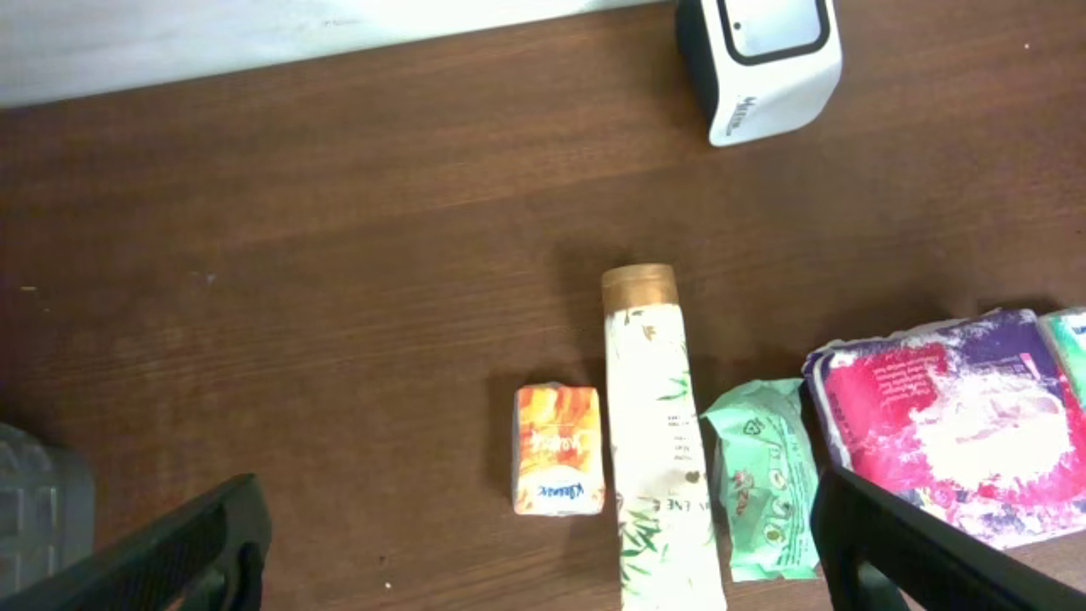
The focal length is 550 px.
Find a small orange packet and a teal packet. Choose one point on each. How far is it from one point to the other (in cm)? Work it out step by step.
Small orange packet: at (560, 489), depth ~ 33.2 cm
Teal packet: at (764, 465), depth ~ 31.2 cm
Gap across the image ~ 11.7 cm
Depth gap = 33.2 - 31.2 = 2.0 cm
Total distance = sqrt(gap across the image**2 + depth gap**2) = sqrt(11.7**2 + 2.0**2) = 11.9 cm
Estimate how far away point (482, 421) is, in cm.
36.5
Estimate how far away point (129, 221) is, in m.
0.400
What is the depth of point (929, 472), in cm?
30.5
